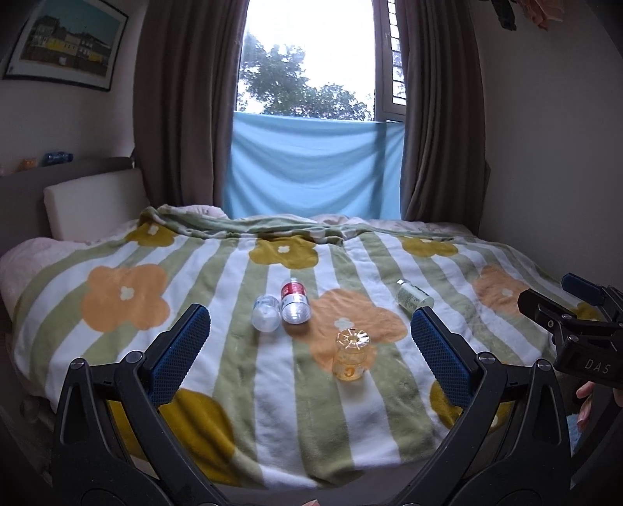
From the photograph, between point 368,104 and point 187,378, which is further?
point 368,104

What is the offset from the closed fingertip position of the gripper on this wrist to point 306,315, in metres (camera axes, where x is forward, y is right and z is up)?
(0.376, -0.010, -0.135)

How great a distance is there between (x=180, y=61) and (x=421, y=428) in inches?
63.91

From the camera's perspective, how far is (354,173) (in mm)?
1375

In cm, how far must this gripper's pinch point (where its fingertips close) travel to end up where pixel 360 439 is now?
29.3

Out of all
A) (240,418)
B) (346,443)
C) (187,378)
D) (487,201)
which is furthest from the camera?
(487,201)

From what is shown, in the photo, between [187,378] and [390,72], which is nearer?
[187,378]

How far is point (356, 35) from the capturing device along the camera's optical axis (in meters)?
1.10

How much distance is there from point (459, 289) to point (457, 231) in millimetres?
696

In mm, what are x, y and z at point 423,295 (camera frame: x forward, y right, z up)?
(505, 261, -133)

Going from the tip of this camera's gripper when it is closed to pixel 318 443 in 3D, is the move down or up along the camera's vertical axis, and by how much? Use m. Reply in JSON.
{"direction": "down", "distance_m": 0.252}

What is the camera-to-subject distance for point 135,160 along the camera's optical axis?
1038 mm

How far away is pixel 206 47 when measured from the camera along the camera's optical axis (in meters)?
0.85

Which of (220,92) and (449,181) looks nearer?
(220,92)

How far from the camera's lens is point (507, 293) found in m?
0.56

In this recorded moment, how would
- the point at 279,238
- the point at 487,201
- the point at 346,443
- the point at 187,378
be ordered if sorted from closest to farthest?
the point at 346,443, the point at 187,378, the point at 279,238, the point at 487,201

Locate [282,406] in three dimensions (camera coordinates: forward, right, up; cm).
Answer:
(29.9, -4.3, -25.6)

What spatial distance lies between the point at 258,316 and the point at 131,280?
375 millimetres

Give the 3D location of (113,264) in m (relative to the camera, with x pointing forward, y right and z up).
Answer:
(0.519, -0.573, -0.077)

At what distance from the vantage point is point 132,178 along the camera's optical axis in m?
0.96

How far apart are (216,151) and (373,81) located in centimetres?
103.5

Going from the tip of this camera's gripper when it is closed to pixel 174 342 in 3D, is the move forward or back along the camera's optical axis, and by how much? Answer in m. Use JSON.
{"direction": "back", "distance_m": 0.053}

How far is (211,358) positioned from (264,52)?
5.029 feet

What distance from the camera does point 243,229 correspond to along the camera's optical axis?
946mm

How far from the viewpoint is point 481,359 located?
6.1cm

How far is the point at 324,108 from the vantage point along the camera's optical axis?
1.28 m

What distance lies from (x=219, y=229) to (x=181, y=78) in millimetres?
868
